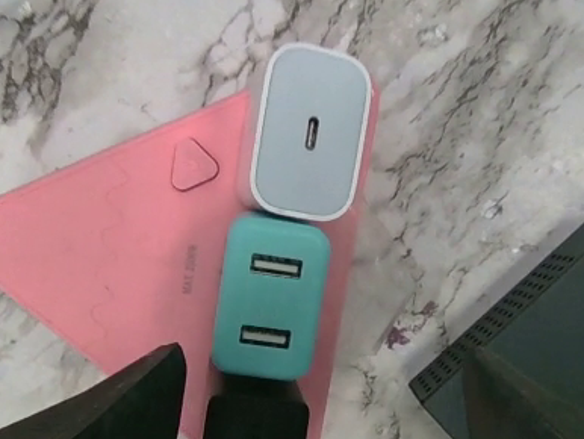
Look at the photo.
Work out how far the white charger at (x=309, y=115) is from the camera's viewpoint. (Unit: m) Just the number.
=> 0.148
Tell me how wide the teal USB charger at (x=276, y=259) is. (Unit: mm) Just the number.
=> 25
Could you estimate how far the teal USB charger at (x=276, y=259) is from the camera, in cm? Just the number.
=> 14.7
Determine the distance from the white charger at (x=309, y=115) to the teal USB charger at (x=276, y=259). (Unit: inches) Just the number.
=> 1.5
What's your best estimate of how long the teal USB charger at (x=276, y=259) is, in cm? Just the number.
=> 4.0
